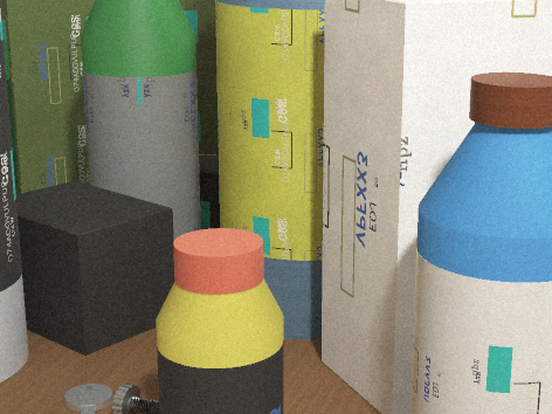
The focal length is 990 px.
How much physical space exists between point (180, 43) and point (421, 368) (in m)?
0.26

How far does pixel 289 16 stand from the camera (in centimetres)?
43.1

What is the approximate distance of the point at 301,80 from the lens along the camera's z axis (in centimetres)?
43.8

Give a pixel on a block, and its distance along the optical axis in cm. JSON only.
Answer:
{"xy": [92, 264], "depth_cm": 45.3}

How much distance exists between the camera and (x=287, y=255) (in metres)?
0.46

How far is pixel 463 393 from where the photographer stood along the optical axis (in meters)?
0.32

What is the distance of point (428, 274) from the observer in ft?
1.06

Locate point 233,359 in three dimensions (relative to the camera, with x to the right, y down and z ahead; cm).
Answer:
(-1.4, 5.0, 32.6)

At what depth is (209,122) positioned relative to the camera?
709 mm

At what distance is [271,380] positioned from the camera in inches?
13.31

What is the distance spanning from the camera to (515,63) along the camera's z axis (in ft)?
1.23

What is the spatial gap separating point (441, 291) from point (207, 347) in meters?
0.08

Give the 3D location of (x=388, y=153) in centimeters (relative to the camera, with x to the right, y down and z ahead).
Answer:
(4.2, -2.0, 37.1)

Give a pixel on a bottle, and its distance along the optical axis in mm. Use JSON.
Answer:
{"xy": [503, 298], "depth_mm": 307}
